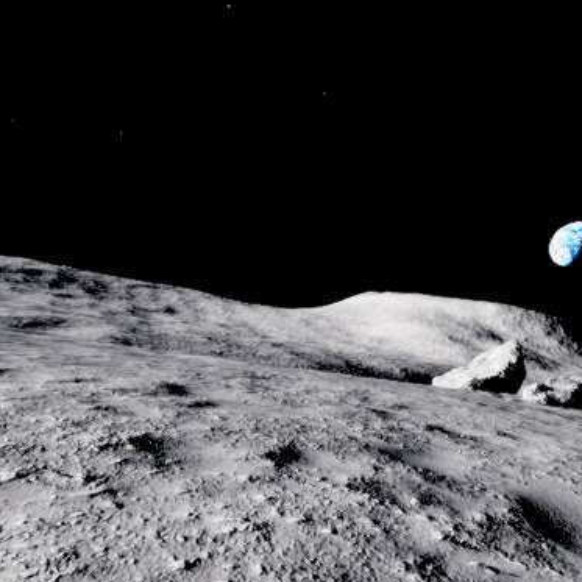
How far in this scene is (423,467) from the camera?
4101 mm

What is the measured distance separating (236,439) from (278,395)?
152 inches

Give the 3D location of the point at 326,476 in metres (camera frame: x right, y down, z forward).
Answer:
(0.26, 1.36, 3.45)

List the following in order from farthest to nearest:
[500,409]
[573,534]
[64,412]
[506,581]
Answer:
[500,409] → [64,412] → [573,534] → [506,581]

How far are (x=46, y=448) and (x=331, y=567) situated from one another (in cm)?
228

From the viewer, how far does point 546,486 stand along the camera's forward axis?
12.7 ft

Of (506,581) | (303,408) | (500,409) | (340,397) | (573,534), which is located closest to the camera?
(506,581)

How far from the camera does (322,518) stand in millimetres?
2603

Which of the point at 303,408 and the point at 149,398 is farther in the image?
the point at 303,408

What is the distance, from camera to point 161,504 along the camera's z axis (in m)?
2.62

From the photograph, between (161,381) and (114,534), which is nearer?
(114,534)

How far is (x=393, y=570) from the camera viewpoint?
2.06m

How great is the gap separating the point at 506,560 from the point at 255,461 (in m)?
1.92

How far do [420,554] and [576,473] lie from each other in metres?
3.18

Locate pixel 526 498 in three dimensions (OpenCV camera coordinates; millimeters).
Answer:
(1776, 1584, 3435)

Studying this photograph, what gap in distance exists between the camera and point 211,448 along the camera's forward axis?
387 centimetres

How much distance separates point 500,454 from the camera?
506 centimetres

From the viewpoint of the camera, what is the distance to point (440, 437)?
577 cm

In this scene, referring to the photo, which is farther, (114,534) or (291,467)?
(291,467)

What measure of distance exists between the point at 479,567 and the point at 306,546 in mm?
838

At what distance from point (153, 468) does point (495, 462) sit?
329 centimetres

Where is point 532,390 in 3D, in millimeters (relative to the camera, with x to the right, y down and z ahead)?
(9063, 3844, 17443)

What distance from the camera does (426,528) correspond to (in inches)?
103
